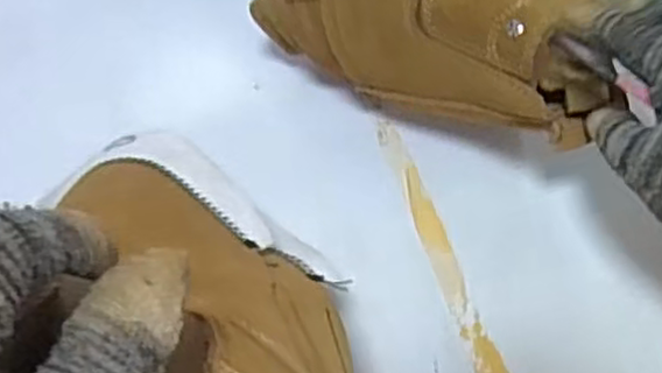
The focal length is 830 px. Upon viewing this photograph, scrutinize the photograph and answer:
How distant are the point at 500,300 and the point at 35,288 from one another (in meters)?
0.286

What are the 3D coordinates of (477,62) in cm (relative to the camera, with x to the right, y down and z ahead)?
(7.1, -6.0, 39.4)

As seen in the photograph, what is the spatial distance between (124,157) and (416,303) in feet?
0.516

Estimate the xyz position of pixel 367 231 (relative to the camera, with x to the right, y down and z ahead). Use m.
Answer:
(0.021, 0.024, 0.449)

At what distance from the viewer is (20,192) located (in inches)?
19.72

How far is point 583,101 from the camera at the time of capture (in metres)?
0.393

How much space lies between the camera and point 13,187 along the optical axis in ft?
1.647

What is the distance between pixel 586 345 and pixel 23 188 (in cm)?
32.5

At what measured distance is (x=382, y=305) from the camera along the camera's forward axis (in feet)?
1.377

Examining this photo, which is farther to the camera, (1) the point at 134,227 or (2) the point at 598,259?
(2) the point at 598,259

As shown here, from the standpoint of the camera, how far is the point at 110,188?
36.0cm

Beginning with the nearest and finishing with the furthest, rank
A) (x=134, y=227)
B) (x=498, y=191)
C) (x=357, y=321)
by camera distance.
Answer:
(x=134, y=227) → (x=357, y=321) → (x=498, y=191)

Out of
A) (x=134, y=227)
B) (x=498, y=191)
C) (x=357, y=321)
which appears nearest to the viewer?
(x=134, y=227)

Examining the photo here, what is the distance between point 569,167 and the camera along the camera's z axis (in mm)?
458

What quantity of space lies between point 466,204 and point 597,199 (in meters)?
0.071

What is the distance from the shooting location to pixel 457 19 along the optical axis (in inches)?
15.67

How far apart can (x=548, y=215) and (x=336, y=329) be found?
16.6 centimetres

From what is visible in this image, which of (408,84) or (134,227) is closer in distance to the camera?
(134,227)

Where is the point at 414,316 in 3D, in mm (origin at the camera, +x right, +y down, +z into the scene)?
(43, 65, 418)

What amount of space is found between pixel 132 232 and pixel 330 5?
17.9 centimetres

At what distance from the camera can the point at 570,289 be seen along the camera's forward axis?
413 millimetres

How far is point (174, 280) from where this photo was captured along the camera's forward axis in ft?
0.622
